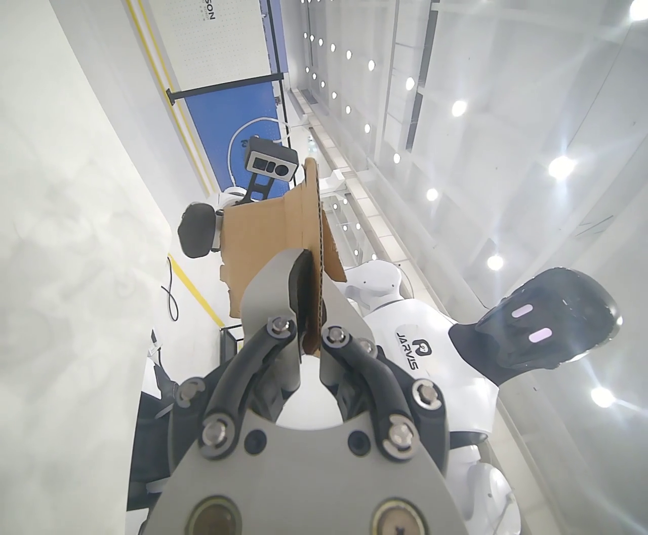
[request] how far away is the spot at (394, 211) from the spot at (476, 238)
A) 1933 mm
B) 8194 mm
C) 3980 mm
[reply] A)
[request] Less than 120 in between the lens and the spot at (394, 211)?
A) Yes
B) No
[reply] B)
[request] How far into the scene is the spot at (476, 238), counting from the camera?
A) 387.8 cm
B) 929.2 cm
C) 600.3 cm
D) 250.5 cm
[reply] A)
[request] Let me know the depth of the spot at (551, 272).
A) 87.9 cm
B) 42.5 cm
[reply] B)
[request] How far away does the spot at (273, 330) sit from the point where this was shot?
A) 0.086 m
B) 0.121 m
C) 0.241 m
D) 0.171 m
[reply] A)
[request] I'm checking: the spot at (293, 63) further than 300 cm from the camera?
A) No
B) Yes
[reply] B)
